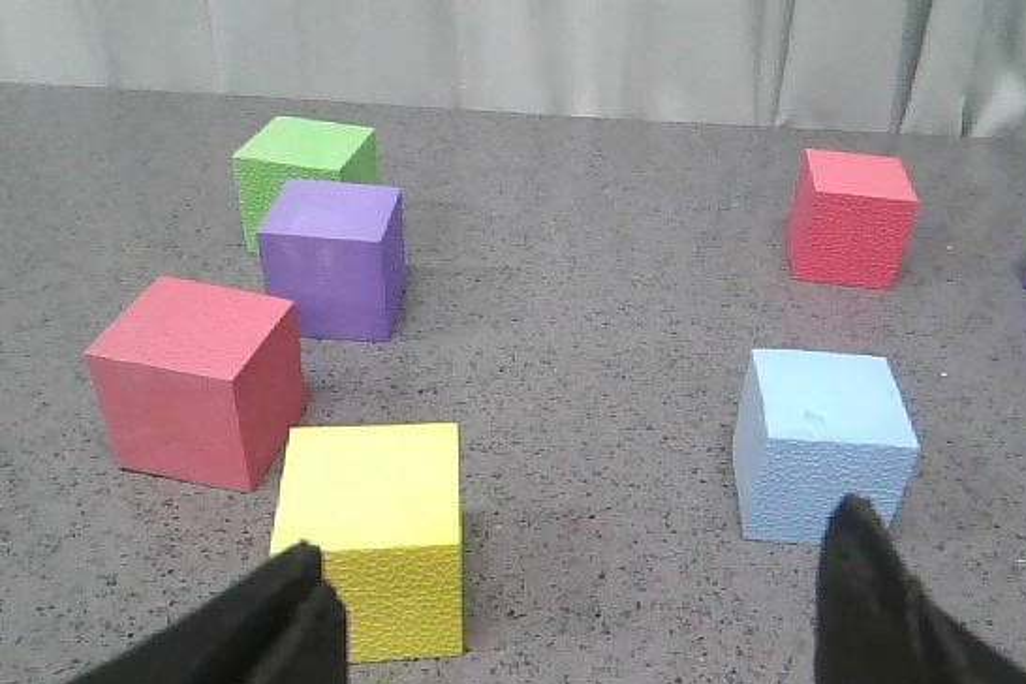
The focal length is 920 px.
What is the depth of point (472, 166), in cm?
66.4
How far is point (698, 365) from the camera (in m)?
0.494
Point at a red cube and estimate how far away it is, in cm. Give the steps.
Pixel: (198, 384)
Edge pixels: (87, 361), (304, 402)
Span in the image = sqrt((304 - 87)^2 + (402 - 361)^2) = 221 px
Physical span: about 8.9 cm
Depth = focal length * physical span / span in the image = 920 * 8.9 / 221 = 37.0 cm
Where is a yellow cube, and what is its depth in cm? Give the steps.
Pixel: (369, 493)
Edge pixels: (363, 427), (370, 660)
Span in the image = sqrt((370 - 363)^2 + (660 - 427)^2) = 233 px
Physical span: about 8.3 cm
Depth = focal length * physical span / span in the image = 920 * 8.3 / 233 = 32.8 cm
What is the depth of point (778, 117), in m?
0.769
